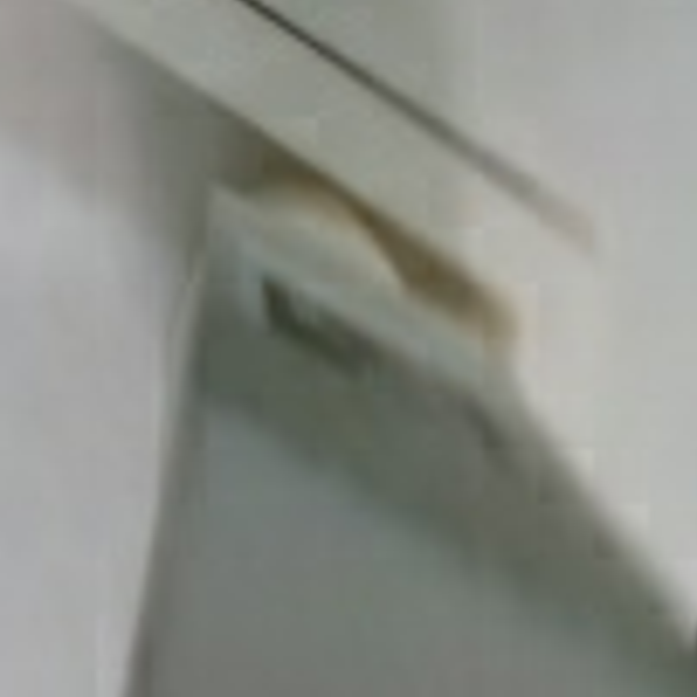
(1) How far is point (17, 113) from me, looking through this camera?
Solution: The distance between the lens and point (17, 113) is 13.8 cm.
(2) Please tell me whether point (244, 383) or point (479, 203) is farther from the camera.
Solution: Of point (244, 383) and point (479, 203), the one with the larger depth is point (479, 203).
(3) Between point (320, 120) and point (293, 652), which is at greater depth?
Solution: Comparing how far point (320, 120) and point (293, 652) are from the camera, the farther is point (320, 120).
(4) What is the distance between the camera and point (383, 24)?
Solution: Point (383, 24) is at a depth of 11.6 cm.
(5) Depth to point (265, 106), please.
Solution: The camera sees point (265, 106) at a depth of 11.5 cm.
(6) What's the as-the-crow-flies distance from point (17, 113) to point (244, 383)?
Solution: A straight line from point (17, 113) to point (244, 383) would be 7.2 cm long.
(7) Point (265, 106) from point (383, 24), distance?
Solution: Between point (265, 106) and point (383, 24), the distance is 1.4 cm.
